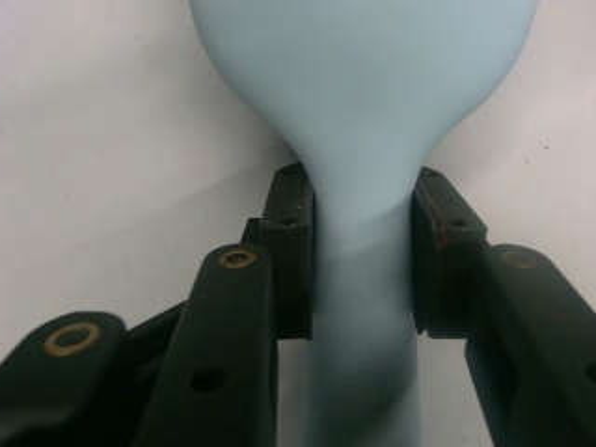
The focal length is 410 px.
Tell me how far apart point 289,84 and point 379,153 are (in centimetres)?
2.2

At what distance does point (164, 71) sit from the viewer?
115 mm

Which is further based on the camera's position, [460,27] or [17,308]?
[17,308]

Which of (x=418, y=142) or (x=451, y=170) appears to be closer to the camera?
(x=418, y=142)

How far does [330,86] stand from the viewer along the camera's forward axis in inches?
3.00

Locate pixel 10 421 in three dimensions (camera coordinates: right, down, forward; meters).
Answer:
(-0.031, 0.022, 0.047)

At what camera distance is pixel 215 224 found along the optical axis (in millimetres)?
112

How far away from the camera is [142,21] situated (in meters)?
0.115

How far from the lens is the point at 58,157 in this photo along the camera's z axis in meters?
0.114

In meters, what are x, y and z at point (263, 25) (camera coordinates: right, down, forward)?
(-0.006, -0.037, 0.075)

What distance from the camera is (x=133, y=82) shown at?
0.376 ft

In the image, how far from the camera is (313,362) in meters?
0.087

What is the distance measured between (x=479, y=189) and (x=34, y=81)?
0.126 metres

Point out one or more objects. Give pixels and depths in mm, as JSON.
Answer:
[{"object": "light-blue handle", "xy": [364, 280], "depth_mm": 82}]

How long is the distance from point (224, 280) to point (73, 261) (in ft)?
0.214

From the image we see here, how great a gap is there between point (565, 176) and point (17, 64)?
0.510 feet

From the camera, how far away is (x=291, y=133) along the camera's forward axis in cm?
8.3

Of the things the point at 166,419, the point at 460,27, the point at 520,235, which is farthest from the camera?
the point at 520,235
